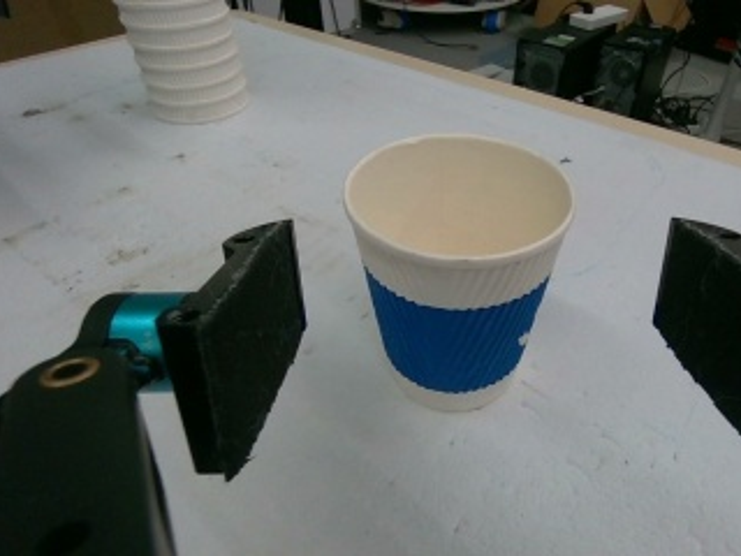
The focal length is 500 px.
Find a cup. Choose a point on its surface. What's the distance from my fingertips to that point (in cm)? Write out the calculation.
Where the fingertips would meet: at (479, 316), depth ~ 11.2 cm
Cup: at (459, 202), depth ~ 20.2 cm
Forward = object depth - fingertip depth = 20.2 - 11.2 = 9.0 cm
Right of the fingertips ~ -0.1 cm
Down from the fingertips ~ -3.9 cm
Total distance = sqrt(forward**2 + right**2 + down**2) = sqrt(9.0**2 + (-0.1)**2 + (-3.9)**2) = 9.8 cm
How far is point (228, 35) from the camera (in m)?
0.390
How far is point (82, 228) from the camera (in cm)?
30.0
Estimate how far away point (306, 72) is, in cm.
49.6
